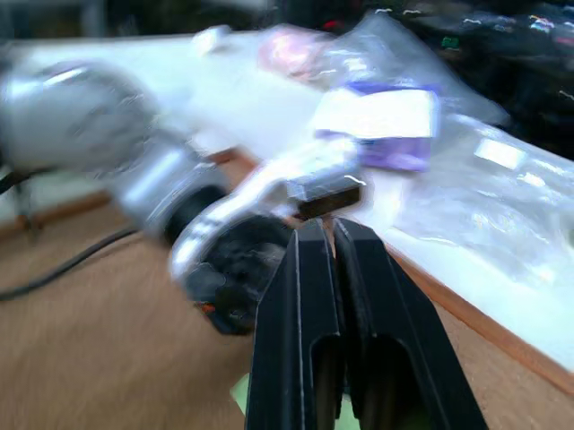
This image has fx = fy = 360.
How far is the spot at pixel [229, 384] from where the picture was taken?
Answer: approximately 19.3 cm
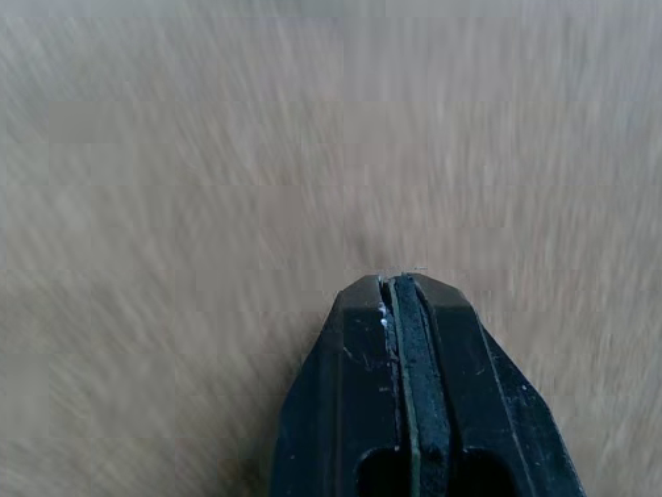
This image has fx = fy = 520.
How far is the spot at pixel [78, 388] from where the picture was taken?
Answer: approximately 10.4 cm
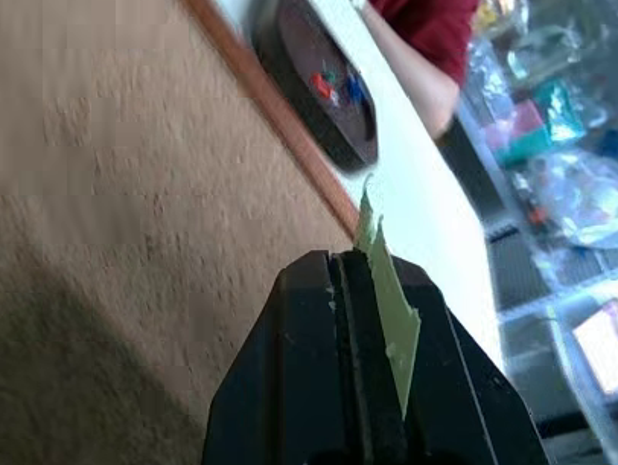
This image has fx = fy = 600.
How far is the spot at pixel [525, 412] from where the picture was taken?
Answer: approximately 6.4 cm
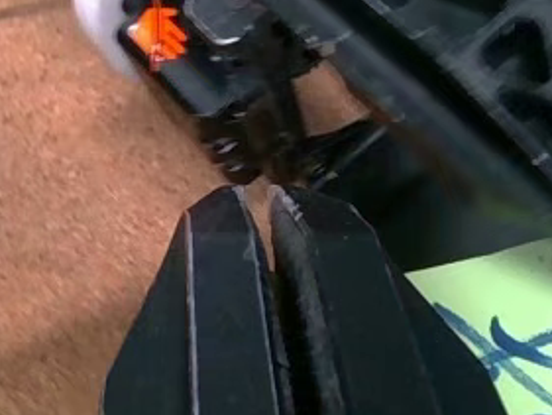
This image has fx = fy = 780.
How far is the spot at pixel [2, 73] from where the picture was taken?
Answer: approximately 23.5 cm
